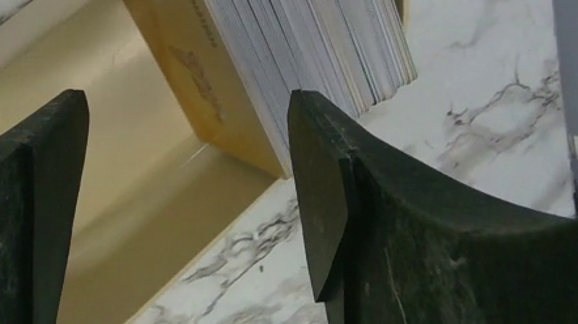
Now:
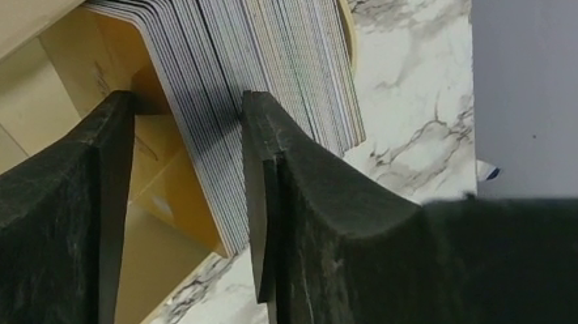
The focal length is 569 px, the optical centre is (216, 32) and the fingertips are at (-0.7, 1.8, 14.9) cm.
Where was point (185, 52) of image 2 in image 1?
out of view
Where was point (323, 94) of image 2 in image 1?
[370, 31]
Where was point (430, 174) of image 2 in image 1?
[515, 138]
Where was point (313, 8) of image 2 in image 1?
out of view
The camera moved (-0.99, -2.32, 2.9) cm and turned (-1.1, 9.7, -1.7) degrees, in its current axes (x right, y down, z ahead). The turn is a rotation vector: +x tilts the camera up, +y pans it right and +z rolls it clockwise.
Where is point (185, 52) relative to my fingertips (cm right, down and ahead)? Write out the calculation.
Match in image 1: out of view, so can't triangulate
Estimated depth ≈ 13.7 cm
Right of the camera = (x - centre x) * depth / focal length = (185 - 216) * 13.7 / 569 = -0.7 cm
Down from the camera = (y - centre y) * depth / focal length = (52 - 32) * 13.7 / 569 = 0.5 cm
Offset = (right, down, depth) - fingertips = (-0.7, 0.5, 13.7) - (-0.7, 1.8, 14.9) = (0.0, -1.3, -1.2) cm
Between the fingers? maybe
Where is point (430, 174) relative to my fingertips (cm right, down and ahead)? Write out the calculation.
Match in image 1: (515, 138)
Lens distortion: small
Corrected for the turn = (515, 138) rotated by (1.1, -9.7, 1.7) degrees = (398, 127)
Shift in y = 127 - 174 = -47 px
Pixels from centre = 127 - 32 = 95 px
Depth = (focal length * move down - pixels from centre * move ahead) / shift = (569 * (-2.32) - 95 * 2.9) / (-47) = (-1320.08 - 275.5) / (-47) = -1595.58 / (-47) = 33.9 cm
Right of the camera = (x - centre x) * depth / focal length = (430 - 216) * 33.9 / 569 = 12.7 cm
Down from the camera = (y - centre y) * depth / focal length = (174 - 32) * 33.9 / 569 = 8.5 cm
Offset = (right, down, depth) - fingertips = (12.7, 8.5, 33.9) - (-0.7, 1.8, 14.9) = (13.4, 6.7, 19.0) cm
Between the fingers? no
